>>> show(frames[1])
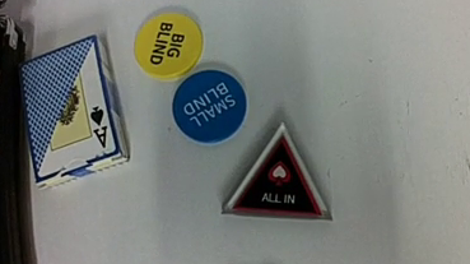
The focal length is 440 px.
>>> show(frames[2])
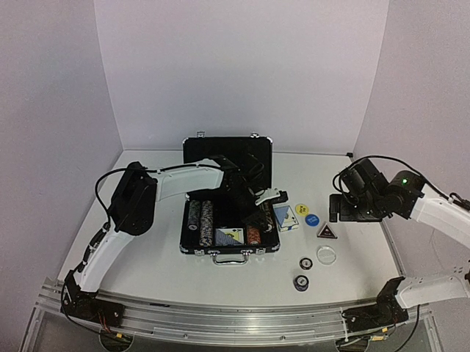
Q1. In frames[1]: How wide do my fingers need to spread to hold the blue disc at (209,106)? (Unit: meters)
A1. Roughly 0.050 m.

